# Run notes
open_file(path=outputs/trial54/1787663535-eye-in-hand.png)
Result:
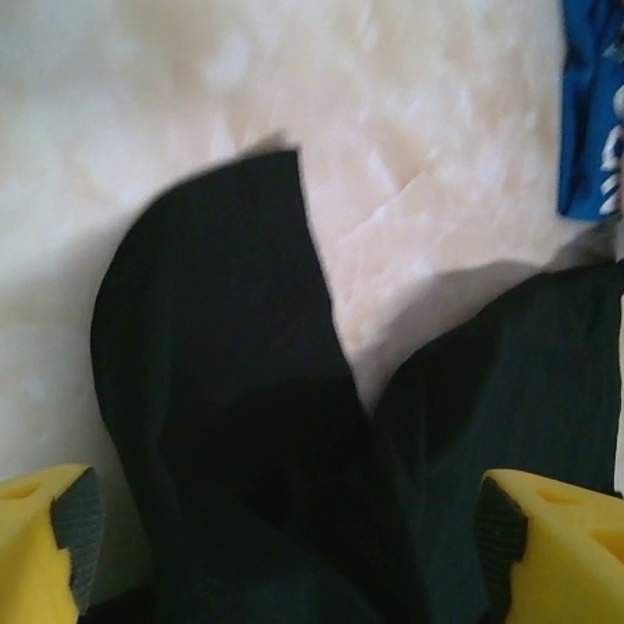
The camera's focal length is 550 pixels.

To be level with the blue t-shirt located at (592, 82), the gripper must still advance 32 cm.
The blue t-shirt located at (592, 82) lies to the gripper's right.
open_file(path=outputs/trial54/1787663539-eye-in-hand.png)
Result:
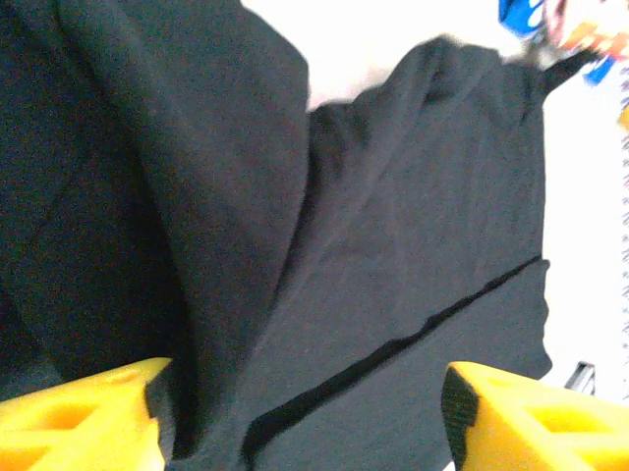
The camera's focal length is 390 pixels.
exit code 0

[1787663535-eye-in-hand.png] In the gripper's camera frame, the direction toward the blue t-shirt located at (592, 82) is up.
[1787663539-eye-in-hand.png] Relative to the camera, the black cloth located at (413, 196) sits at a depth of 26 cm.
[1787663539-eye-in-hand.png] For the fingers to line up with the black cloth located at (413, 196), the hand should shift 7 cm right.
